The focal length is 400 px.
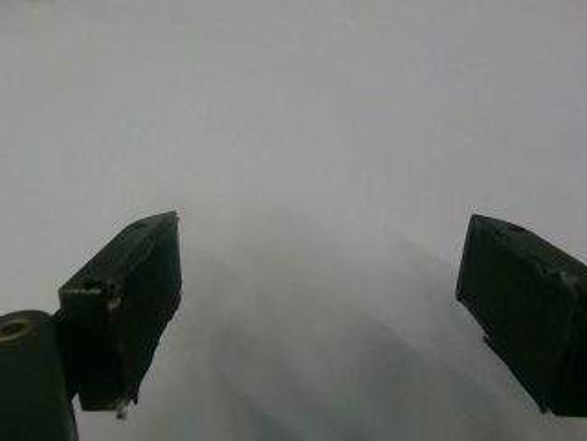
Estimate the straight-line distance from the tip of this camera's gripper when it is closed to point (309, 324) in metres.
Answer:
0.040

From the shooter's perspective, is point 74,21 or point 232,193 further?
point 74,21

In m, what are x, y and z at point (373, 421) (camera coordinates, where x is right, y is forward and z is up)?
(0.025, 0.124, -0.062)

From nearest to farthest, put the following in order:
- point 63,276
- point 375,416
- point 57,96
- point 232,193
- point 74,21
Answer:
1. point 375,416
2. point 63,276
3. point 232,193
4. point 57,96
5. point 74,21

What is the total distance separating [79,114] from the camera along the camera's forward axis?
0.642 feet

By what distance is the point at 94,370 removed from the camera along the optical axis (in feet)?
0.227

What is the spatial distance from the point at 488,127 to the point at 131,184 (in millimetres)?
179

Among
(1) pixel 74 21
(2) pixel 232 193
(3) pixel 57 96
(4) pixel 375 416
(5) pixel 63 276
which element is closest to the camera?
(4) pixel 375 416

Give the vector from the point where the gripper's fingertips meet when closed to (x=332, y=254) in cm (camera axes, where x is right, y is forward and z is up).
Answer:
(1.1, 4.6, -0.5)

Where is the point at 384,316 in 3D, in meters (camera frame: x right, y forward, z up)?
(0.033, 0.144, -0.035)

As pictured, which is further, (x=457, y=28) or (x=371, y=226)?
(x=457, y=28)

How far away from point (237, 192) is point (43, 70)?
14.0cm

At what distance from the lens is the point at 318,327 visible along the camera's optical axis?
0.462 feet

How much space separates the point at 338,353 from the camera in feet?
0.445

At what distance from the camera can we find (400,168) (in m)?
0.188

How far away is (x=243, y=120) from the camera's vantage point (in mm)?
202

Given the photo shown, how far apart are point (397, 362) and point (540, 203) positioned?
10.3cm

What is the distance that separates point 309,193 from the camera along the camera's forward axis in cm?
17.6

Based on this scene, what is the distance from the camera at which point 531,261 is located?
79mm

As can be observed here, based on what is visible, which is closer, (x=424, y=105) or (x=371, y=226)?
(x=371, y=226)

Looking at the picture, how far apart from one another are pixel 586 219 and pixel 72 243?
21.5 cm

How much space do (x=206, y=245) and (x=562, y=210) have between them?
15.4 centimetres

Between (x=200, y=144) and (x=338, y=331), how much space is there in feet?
0.356

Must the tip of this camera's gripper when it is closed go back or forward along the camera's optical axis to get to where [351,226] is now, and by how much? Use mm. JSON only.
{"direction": "forward", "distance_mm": 54}

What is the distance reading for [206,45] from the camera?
0.775 ft

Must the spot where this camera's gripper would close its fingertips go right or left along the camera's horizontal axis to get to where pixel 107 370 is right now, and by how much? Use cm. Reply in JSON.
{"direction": "left", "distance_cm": 3.8}

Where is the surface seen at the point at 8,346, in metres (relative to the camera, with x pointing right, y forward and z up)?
(-0.044, 0.059, -0.019)
